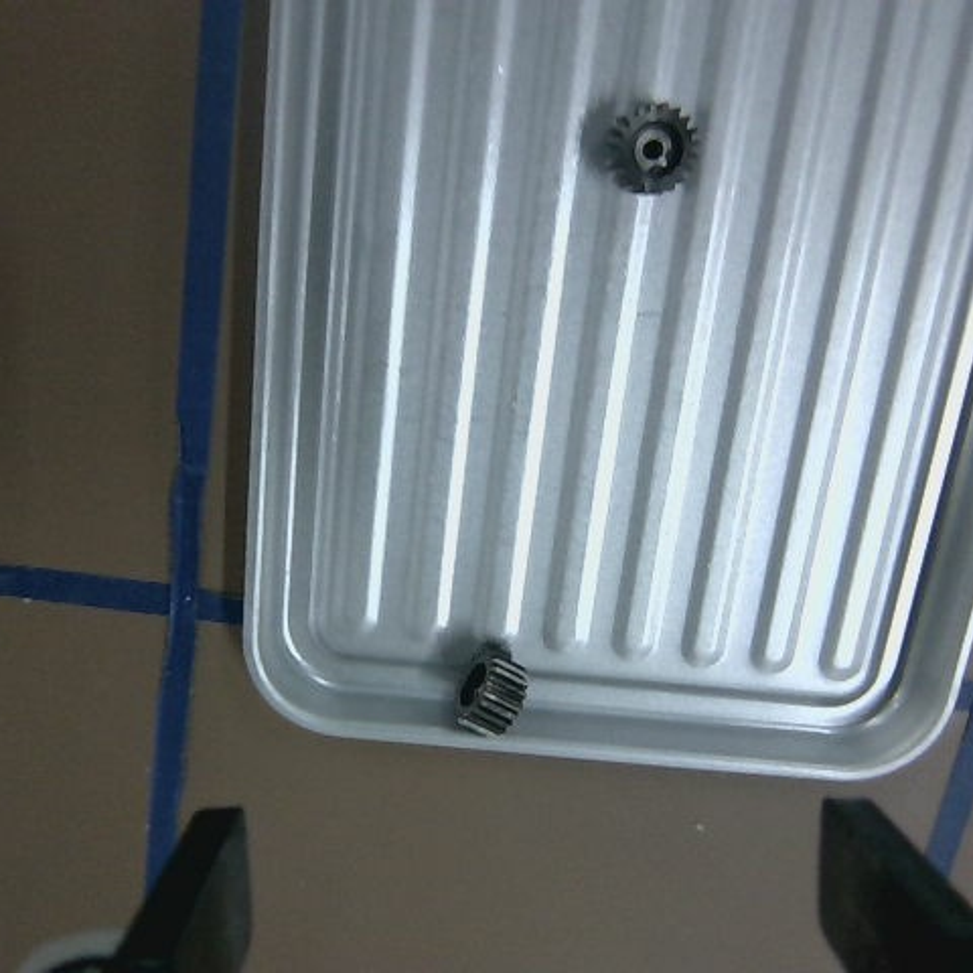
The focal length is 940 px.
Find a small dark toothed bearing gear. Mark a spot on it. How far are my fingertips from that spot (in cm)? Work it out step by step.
Where the fingertips would meet: at (527, 826), depth ≈ 16.0 cm
Small dark toothed bearing gear: at (649, 140), depth ≈ 22.4 cm
Ahead = object depth − fingertip depth = 22.4 − 16.0 = 6.4 cm
Right of the fingertips ≈ 3.4 cm
Down from the fingertips ≈ -14.0 cm
Total distance = √(ahead² + right² + down²) = √(6.4² + 3.4² + (-14.0)²) = 15.8 cm
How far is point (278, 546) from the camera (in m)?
0.256
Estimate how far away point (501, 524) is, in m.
0.258
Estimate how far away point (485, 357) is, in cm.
24.5
